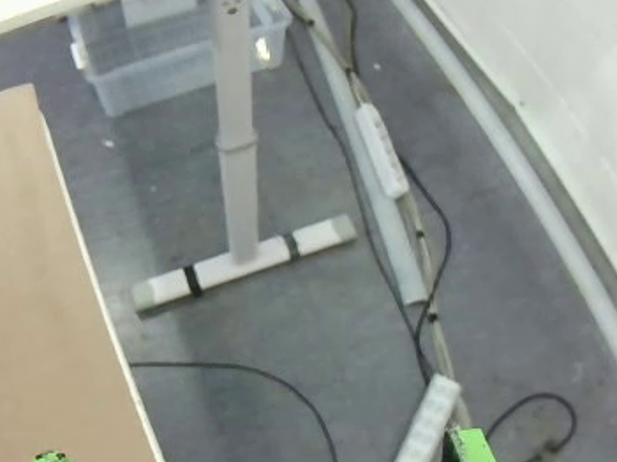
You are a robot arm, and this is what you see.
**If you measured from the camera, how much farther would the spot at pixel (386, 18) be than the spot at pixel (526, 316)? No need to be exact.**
0.4 m

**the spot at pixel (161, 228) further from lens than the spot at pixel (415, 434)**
Yes

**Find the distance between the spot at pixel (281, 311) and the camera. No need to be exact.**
1.3 m

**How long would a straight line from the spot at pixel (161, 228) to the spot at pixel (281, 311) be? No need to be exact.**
0.3 m

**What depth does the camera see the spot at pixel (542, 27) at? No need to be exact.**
1.3 m

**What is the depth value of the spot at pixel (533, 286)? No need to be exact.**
1.4 m

